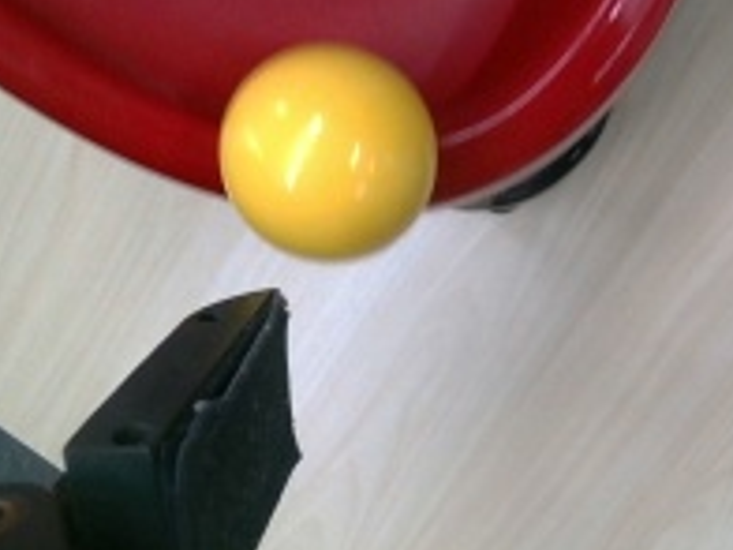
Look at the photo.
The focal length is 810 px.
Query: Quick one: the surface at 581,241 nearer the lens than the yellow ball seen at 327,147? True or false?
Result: false
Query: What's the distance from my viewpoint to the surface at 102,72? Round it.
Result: The camera depth at the surface at 102,72 is 13 centimeters.
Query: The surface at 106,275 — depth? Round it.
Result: The surface at 106,275 appears at a camera distance of 51 centimeters.
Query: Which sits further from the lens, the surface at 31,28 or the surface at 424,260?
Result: Of the surface at 424,260 and the surface at 31,28, the one with the larger depth is the surface at 424,260.
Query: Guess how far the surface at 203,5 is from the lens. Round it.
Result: The surface at 203,5 appears at a camera distance of 14 centimeters.
